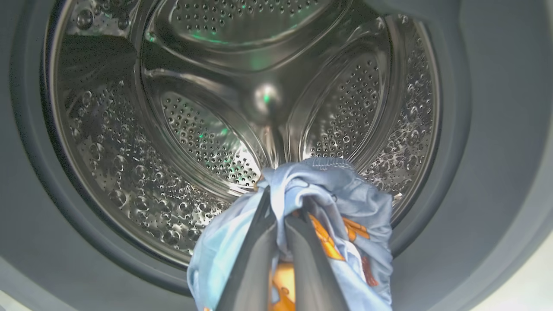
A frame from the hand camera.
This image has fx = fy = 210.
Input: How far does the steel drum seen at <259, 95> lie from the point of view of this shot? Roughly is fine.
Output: 41 centimetres
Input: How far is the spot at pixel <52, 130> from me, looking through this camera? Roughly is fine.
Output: 15 centimetres
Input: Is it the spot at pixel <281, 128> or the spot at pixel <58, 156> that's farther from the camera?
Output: The spot at pixel <281, 128>
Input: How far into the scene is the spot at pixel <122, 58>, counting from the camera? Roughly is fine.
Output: 31 centimetres
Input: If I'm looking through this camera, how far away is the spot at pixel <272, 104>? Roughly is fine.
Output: 42 centimetres
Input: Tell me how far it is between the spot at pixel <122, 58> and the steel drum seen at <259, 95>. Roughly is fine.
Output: 23 centimetres
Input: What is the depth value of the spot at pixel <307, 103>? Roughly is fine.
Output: 42 centimetres
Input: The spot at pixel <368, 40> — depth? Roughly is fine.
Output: 37 centimetres
